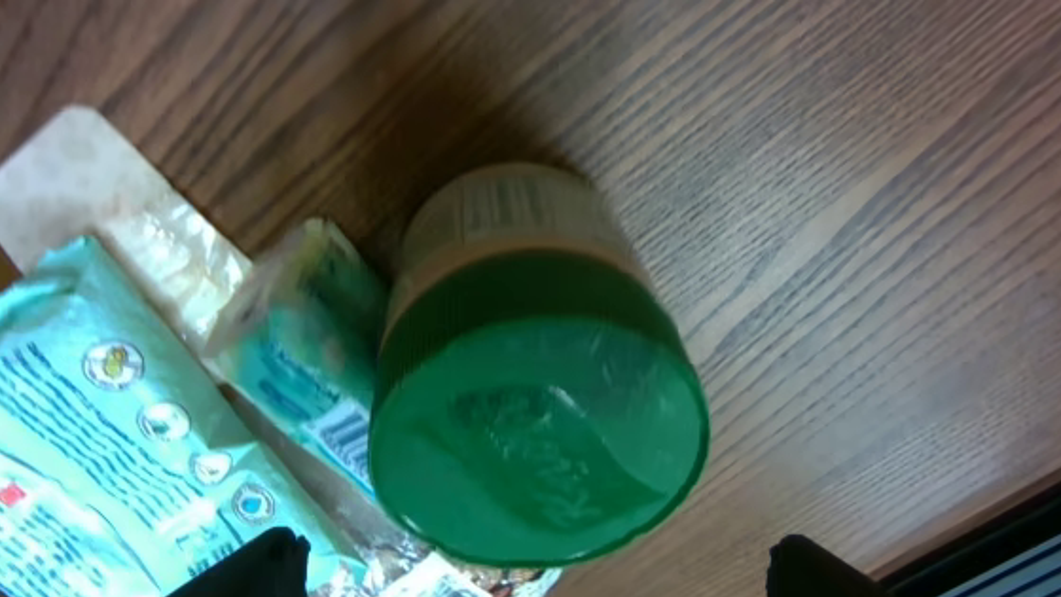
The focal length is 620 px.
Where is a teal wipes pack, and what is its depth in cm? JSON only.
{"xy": [65, 417], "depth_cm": 15.4}
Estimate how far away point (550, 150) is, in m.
0.170
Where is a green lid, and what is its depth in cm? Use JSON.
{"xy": [540, 427], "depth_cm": 11.4}
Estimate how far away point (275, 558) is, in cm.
8.1
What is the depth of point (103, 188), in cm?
15.7
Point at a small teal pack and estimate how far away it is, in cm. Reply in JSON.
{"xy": [302, 361], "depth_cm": 13.5}
